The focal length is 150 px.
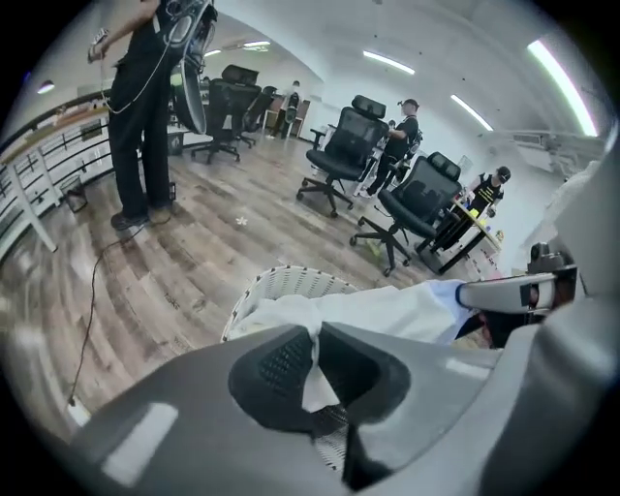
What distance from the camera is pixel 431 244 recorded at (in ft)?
5.799

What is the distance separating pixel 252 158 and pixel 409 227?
2.076 m

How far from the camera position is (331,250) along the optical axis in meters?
1.033

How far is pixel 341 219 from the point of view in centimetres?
138.2

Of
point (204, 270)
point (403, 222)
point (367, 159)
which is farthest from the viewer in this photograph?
point (367, 159)

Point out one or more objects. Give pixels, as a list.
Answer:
- white ceiling (320, 39)

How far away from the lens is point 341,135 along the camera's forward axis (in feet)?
4.031

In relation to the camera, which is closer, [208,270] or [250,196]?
[208,270]

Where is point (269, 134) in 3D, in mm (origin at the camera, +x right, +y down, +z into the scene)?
(-1183, -3399, 3488)

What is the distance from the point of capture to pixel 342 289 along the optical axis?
13.75 inches

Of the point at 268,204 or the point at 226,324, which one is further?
the point at 268,204

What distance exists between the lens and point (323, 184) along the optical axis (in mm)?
1455

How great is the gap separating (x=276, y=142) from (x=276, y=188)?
95.25 inches

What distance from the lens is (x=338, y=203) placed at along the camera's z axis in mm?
1592

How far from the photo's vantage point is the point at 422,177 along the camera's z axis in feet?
3.491

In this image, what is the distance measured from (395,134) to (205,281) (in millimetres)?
2365

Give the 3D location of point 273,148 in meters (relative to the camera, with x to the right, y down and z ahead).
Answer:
(-0.705, -1.961, 2.412)

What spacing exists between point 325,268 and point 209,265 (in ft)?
2.133
